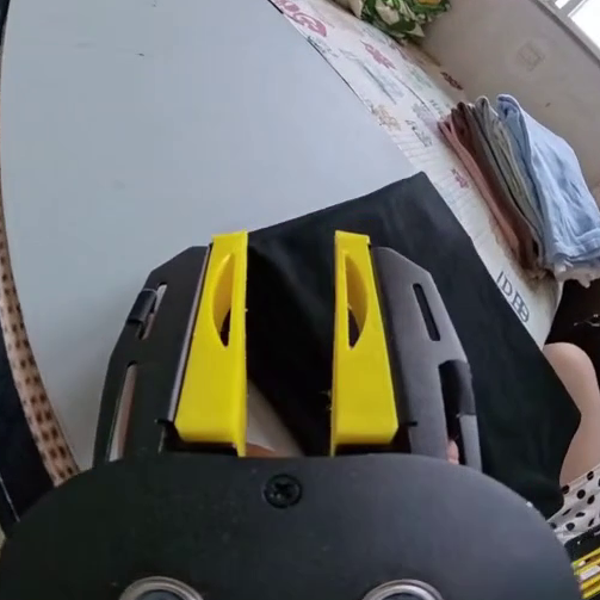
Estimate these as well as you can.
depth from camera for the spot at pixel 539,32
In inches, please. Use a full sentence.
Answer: From the viewpoint of this photo, the spot at pixel 539,32 is 47.8 inches away.
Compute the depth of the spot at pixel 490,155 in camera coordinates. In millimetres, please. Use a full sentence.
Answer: Along the camera's viewing axis, the spot at pixel 490,155 is 828 millimetres out.
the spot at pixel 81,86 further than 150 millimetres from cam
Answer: Yes.
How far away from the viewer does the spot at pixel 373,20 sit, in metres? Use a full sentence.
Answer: The z-distance from the camera to the spot at pixel 373,20 is 1.367 metres.
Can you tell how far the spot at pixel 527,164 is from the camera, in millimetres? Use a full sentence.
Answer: The spot at pixel 527,164 has a depth from the camera of 774 millimetres.
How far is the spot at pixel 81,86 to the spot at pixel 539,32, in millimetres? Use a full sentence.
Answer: Measured point to point, the spot at pixel 81,86 and the spot at pixel 539,32 are 2273 millimetres apart.
